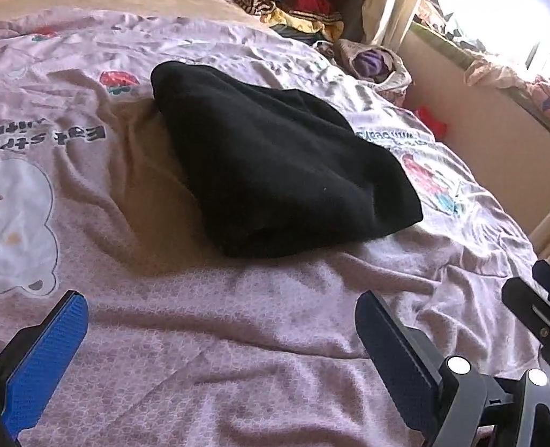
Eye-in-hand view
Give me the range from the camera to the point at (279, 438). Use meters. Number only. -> 0.150
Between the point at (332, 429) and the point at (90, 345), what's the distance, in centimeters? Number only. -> 14.2
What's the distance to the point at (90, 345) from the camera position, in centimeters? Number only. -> 14.5
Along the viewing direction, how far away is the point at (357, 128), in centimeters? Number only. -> 47.6
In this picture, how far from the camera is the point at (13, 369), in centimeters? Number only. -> 5.4
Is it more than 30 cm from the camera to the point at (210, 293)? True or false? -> False
